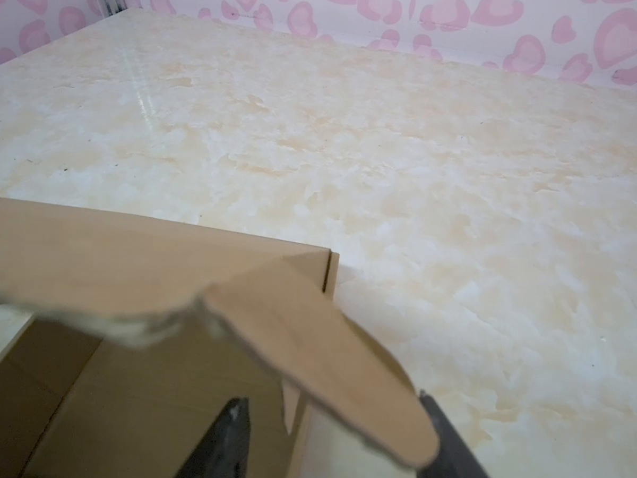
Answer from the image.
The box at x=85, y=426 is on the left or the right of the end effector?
Left

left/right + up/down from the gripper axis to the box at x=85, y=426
Left 13.7 centimeters, down 10.0 centimeters

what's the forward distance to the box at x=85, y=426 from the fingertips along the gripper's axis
Approximately 6.5 centimeters

